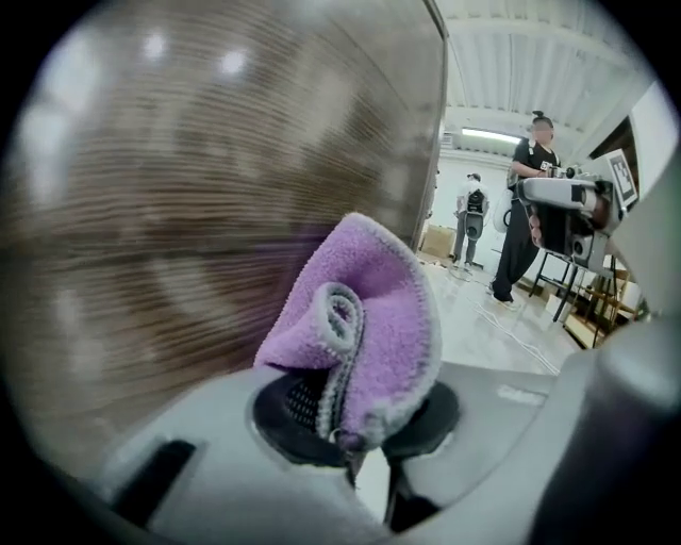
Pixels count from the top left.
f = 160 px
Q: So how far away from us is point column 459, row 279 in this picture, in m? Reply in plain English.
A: It's 1.68 metres away.
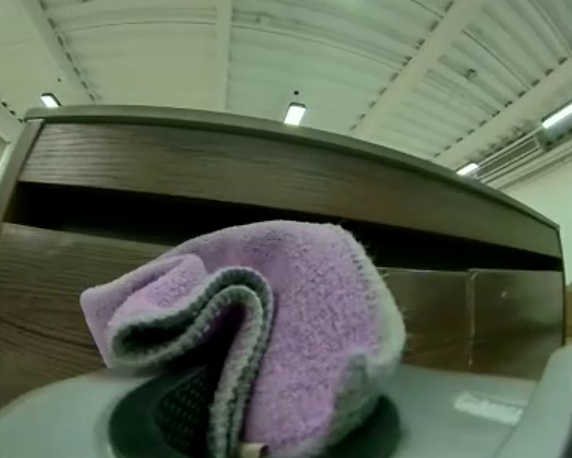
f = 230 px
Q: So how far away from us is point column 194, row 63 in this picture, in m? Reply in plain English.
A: It's 2.07 metres away.
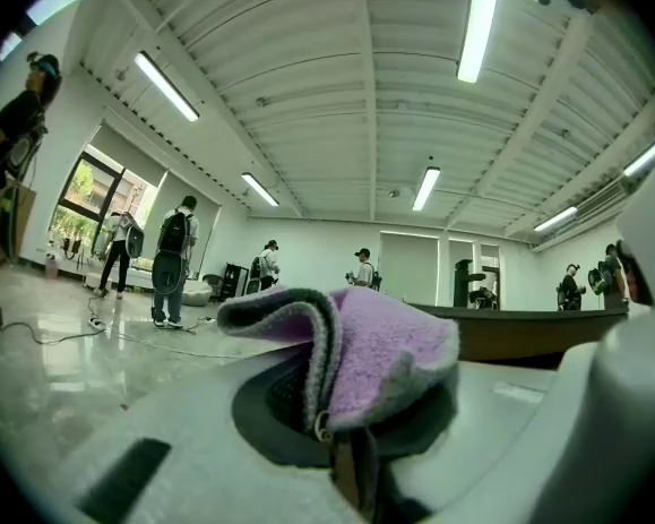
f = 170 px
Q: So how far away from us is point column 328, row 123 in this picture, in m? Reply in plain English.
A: It's 1.96 metres away.
